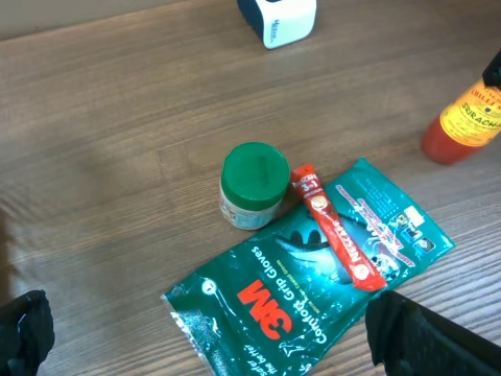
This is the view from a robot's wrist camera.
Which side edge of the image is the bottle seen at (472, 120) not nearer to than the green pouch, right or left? left
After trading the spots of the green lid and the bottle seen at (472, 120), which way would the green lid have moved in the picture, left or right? right
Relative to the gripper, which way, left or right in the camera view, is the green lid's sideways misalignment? right
